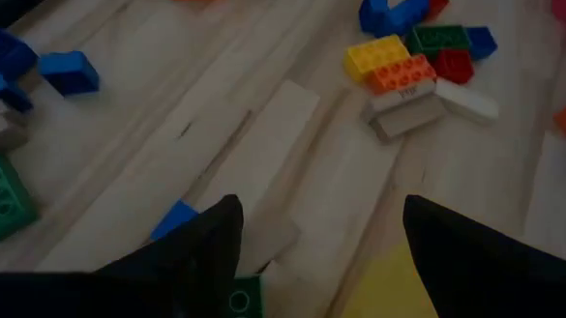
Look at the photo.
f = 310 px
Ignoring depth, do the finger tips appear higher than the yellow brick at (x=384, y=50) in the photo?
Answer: No
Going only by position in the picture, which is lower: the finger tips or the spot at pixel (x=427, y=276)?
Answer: The spot at pixel (x=427, y=276)
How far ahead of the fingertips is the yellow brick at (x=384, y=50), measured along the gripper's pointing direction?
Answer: 25.1 centimetres
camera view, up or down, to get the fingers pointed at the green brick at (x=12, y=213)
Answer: Down
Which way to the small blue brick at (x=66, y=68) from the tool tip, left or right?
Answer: Left
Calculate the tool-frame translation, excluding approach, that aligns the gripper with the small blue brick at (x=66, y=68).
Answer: Left 20.3 centimetres; up 3.8 centimetres
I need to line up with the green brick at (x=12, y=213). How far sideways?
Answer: Left 21.9 centimetres
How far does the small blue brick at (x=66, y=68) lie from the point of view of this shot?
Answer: 25.6 centimetres
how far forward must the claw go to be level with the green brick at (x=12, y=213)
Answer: 10.1 centimetres
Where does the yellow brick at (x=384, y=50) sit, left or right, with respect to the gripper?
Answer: Right
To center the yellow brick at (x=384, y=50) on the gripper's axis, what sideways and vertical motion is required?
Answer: Right 7.9 centimetres; up 5.0 centimetres
